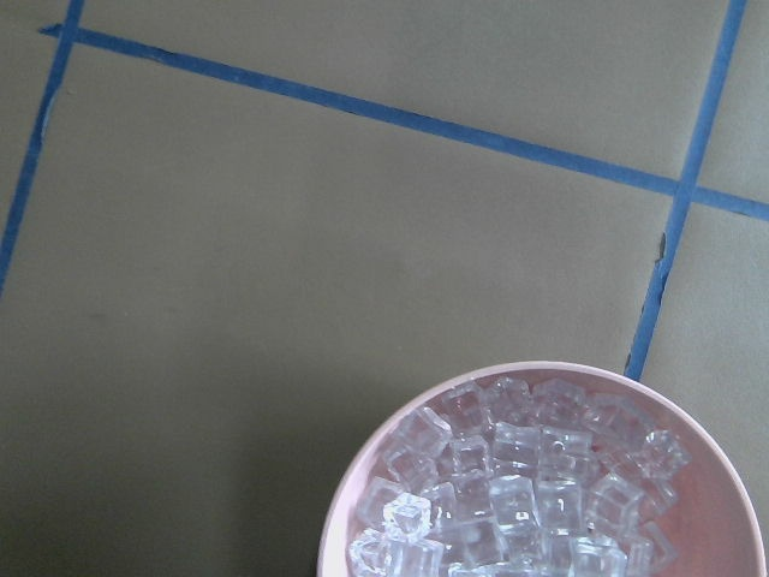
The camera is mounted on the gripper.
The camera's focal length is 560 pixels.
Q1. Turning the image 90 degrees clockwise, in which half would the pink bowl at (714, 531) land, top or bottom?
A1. bottom

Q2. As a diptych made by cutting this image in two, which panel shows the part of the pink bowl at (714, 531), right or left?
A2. right

